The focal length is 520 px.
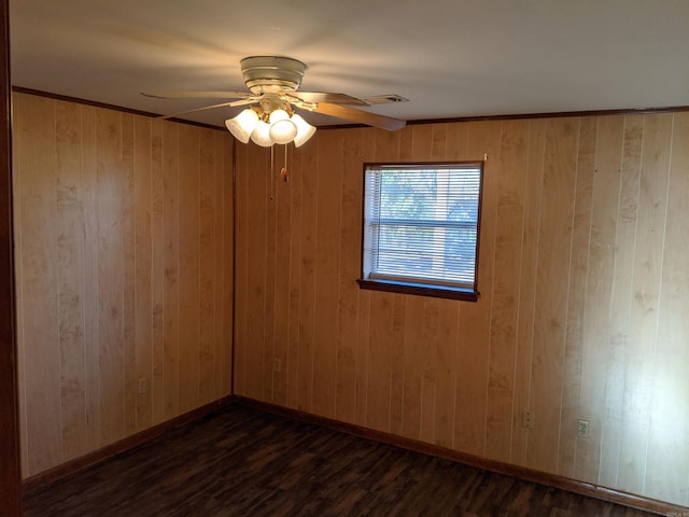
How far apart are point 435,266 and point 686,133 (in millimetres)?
1732

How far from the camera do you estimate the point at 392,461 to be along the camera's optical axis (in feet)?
12.4

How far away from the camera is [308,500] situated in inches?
127

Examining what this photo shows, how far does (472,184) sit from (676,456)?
6.88ft

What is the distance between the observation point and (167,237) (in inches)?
159

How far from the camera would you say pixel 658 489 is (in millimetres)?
3223

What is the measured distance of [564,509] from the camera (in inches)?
126

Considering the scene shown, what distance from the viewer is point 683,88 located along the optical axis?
2588 millimetres

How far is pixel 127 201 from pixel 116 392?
136 cm

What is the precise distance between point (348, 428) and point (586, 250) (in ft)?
7.38

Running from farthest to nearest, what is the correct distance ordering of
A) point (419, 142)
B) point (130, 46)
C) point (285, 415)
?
point (285, 415) → point (419, 142) → point (130, 46)

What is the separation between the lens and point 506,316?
11.7 feet

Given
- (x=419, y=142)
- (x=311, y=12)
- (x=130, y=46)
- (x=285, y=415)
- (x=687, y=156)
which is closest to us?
(x=311, y=12)

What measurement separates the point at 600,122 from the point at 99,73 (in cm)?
288

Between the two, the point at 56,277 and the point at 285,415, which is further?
the point at 285,415

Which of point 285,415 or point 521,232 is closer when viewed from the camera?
point 521,232

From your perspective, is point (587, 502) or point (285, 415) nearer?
point (587, 502)

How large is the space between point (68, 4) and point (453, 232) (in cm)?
272

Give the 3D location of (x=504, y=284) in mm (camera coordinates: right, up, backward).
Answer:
(1089, -180, -3574)

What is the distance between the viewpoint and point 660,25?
1.69 meters

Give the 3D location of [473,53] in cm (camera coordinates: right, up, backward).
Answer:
(51, 81, -208)

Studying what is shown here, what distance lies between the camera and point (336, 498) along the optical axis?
3271 millimetres

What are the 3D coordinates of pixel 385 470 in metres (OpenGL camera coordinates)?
(0.29, -1.47, -3.64)
